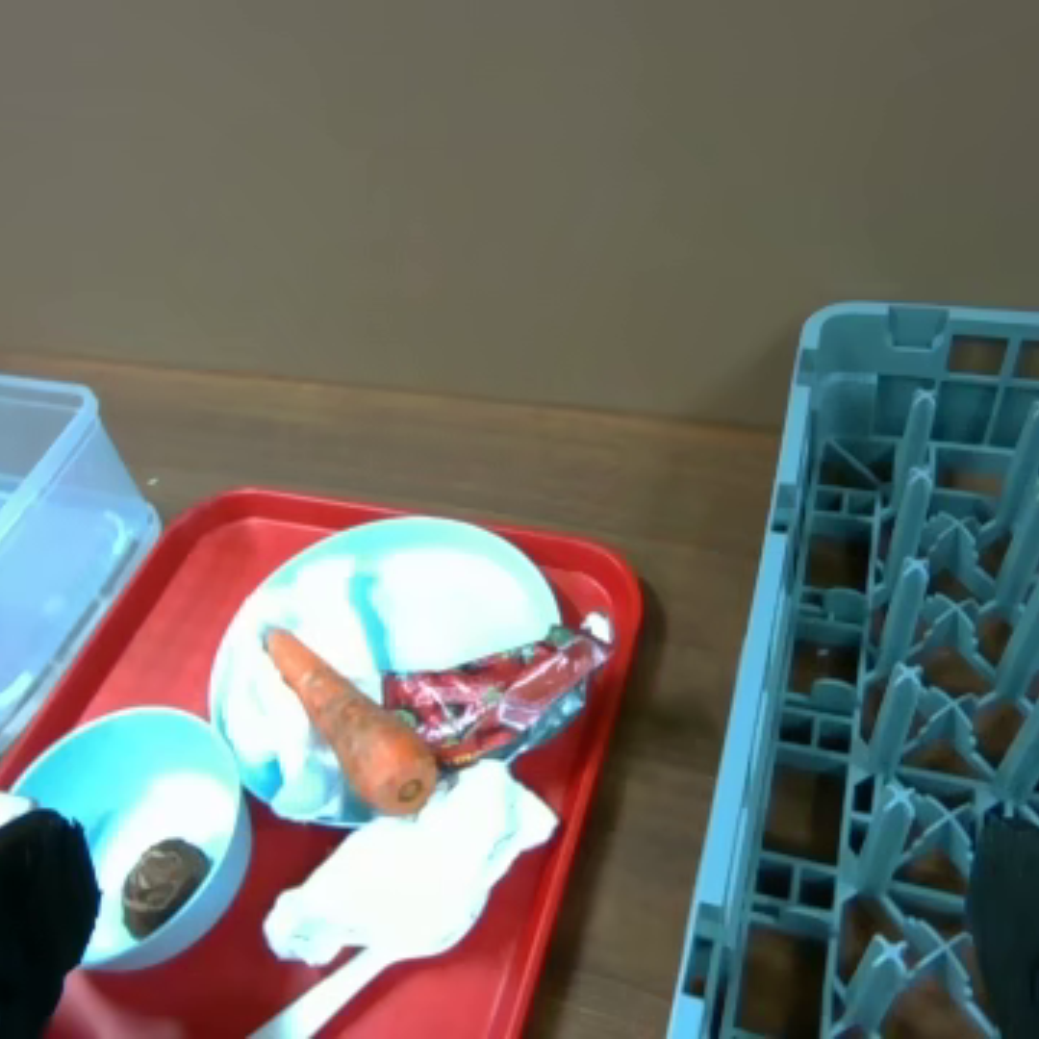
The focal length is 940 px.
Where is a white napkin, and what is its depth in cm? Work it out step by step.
Pixel: (396, 893)
Edge pixels: (314, 965), (518, 786)
Size in pixels = √((518 − 314)² + (965 − 786)²) = 271 px
Real size ≈ 11.0 cm
Depth = focal length × real size ÷ size in pixels = 940 × 11.0 ÷ 271 = 38.2 cm
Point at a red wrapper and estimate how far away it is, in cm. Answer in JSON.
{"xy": [486, 708], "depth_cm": 43.6}
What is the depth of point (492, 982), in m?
0.384
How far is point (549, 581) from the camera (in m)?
0.513
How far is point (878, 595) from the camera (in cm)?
46.3
